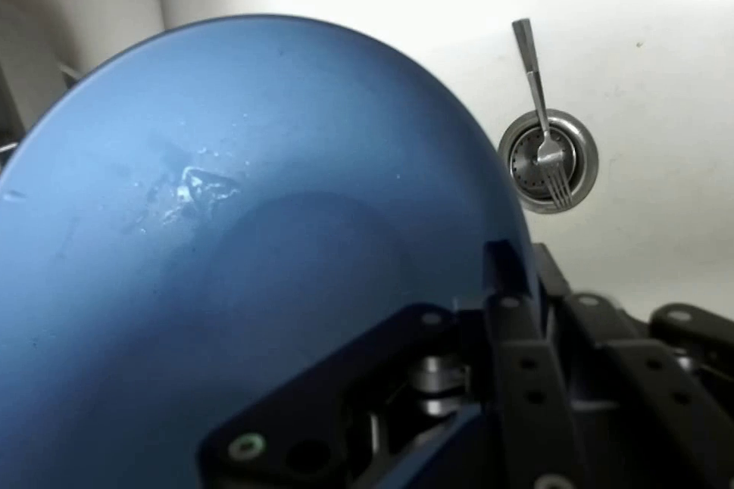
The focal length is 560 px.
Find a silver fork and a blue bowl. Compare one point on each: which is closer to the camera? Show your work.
Silver fork: at (550, 160), depth ~ 60.5 cm
Blue bowl: at (253, 192), depth ~ 21.8 cm
Compare the depths: 21.8 < 60.5
Answer: blue bowl
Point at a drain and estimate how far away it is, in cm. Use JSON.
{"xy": [523, 138], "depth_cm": 59.9}
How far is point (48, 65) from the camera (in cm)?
31.4
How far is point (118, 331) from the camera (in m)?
0.200
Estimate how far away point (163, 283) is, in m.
0.212
